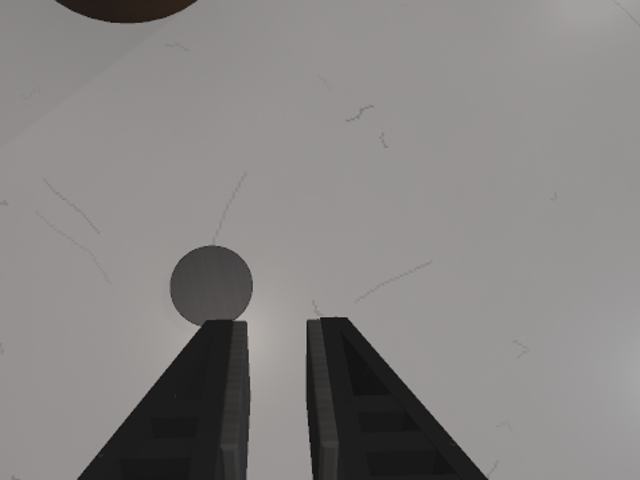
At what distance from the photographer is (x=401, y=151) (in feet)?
0.50

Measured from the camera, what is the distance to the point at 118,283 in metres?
0.13

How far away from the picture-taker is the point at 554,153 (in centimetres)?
16.1

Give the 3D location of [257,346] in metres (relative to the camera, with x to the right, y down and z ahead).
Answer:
(-0.017, 0.029, 0.134)

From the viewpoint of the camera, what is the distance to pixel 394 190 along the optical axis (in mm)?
150

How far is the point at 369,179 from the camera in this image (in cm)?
14.9

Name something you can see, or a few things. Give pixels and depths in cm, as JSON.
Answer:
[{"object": "coin", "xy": [211, 285], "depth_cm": 13.3}]

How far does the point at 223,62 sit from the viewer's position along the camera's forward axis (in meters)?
0.15

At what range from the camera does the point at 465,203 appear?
0.15m

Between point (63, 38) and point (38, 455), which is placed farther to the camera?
point (63, 38)

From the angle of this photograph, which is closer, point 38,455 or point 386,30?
point 38,455

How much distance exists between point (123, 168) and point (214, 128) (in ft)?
0.09

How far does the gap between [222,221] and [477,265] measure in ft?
0.25

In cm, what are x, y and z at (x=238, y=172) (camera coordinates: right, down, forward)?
(-2.3, -1.9, 14.3)

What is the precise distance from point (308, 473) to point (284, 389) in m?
0.02

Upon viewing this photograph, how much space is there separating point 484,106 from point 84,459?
5.99 inches

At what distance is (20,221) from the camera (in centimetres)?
13.0
